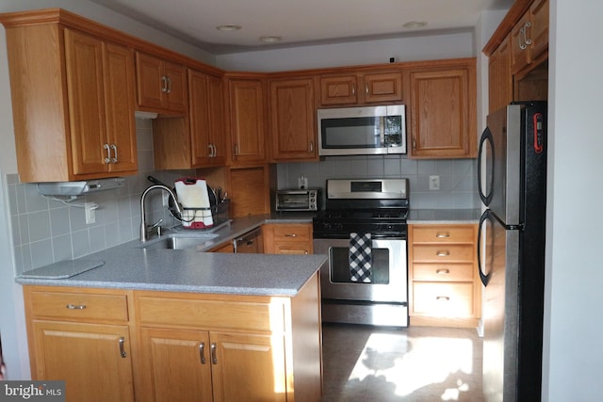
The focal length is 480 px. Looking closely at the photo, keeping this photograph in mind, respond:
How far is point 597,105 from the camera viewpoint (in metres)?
1.74

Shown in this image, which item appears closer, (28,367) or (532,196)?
(532,196)

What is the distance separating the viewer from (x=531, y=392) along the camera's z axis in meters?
2.08

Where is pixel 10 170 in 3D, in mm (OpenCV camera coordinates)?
(-1413, -147, 2311)

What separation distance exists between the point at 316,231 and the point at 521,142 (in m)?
2.18

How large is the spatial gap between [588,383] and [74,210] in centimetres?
263

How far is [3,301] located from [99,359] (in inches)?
21.9

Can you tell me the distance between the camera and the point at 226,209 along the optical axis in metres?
3.99

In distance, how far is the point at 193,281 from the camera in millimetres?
2117

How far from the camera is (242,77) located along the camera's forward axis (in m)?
4.12

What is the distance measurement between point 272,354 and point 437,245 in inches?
82.7

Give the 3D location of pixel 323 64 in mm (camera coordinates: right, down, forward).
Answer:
(205, -1266, 4402)

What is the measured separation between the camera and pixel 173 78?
3.22 metres

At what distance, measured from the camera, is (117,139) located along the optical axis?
263 cm

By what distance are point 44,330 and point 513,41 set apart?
114 inches

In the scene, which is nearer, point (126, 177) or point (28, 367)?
point (28, 367)

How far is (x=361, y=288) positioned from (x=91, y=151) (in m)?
2.28

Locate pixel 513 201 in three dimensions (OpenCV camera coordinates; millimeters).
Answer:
(886, 4, 1990)

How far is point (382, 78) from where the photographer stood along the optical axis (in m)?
3.99

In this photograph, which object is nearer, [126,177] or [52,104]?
[52,104]

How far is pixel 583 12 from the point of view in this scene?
171 centimetres

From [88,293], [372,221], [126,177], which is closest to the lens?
[88,293]

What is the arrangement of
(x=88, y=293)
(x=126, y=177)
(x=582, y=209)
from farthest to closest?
(x=126, y=177)
(x=88, y=293)
(x=582, y=209)
